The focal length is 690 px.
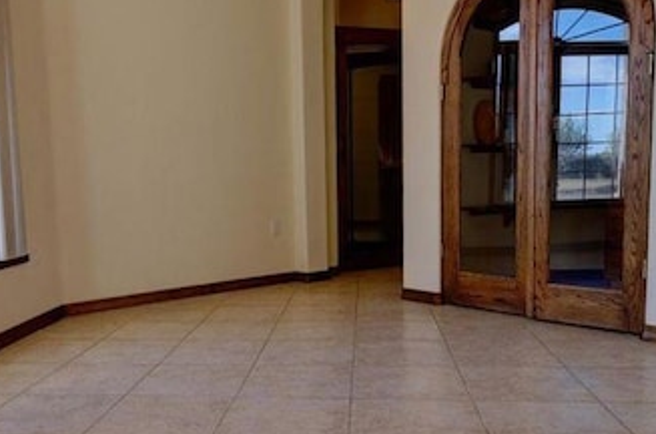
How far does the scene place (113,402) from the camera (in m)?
2.85

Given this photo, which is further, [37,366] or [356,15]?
[356,15]

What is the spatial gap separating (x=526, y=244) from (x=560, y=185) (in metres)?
0.40

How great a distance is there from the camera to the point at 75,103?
4527mm

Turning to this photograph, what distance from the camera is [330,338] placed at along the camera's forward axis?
155 inches

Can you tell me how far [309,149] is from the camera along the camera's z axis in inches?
226

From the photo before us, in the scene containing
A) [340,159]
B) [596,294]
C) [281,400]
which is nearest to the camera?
[281,400]

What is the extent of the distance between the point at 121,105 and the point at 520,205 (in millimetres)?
2719

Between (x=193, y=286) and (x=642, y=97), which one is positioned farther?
(x=193, y=286)

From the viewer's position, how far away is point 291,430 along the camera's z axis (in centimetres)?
253

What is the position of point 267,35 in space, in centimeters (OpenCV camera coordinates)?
(-49, -143, 559)

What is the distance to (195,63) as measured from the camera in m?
5.14

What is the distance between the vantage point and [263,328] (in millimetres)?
4183

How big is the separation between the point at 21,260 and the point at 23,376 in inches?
38.1

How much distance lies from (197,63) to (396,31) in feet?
7.35

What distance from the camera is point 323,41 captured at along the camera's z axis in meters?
5.94

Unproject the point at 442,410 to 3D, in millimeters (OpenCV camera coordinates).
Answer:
(444, 766, 2752)

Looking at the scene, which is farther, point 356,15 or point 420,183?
point 356,15

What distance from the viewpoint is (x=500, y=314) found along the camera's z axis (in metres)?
4.46

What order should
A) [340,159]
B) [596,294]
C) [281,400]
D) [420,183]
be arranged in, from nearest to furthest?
[281,400] < [596,294] < [420,183] < [340,159]

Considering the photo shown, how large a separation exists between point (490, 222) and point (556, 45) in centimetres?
111

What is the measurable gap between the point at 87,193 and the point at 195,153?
35.6 inches

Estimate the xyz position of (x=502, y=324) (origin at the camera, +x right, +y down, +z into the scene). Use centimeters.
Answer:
(102, 64, 421)
